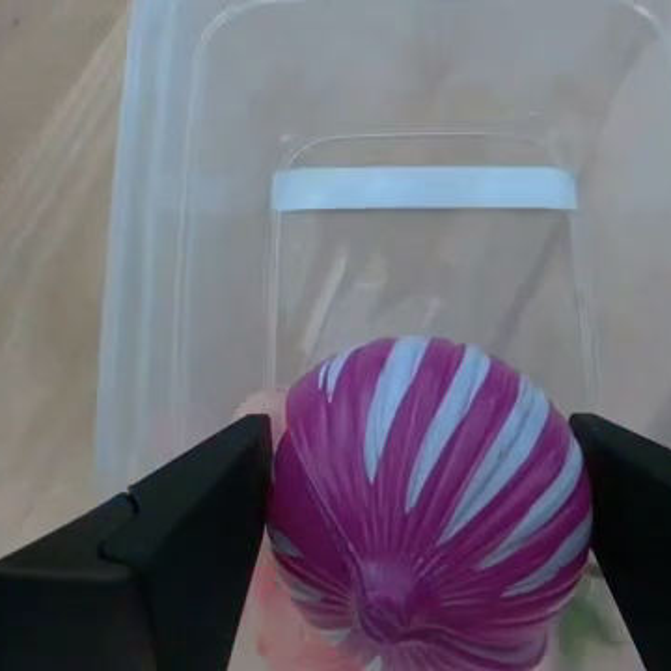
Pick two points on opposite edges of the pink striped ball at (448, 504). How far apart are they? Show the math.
Actual size: about 4.7 cm
Edge pixels: (271, 504), (589, 504)
Size in the image = 589 - 271 = 318 px
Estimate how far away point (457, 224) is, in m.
0.162
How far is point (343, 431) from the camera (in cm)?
8.7
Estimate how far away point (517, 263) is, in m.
0.160
